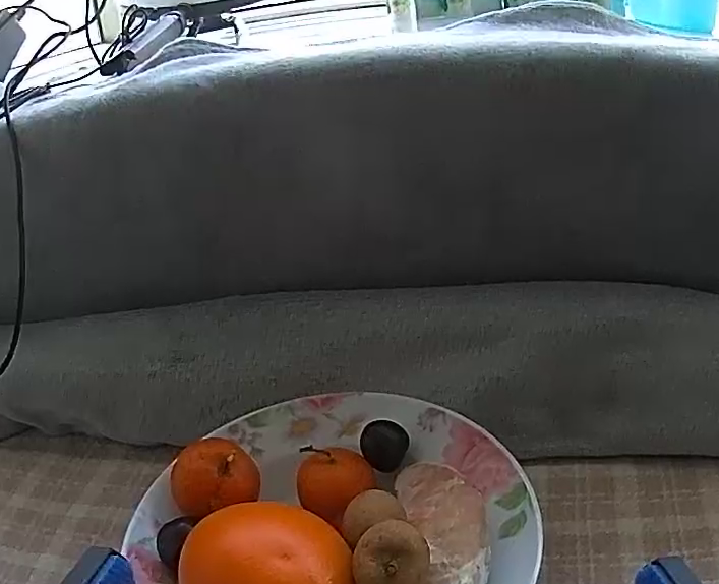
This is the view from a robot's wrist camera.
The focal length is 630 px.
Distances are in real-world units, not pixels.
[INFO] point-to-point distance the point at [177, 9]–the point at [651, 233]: 607 mm
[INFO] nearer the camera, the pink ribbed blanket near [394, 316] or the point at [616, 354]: no pink ribbed blanket in view
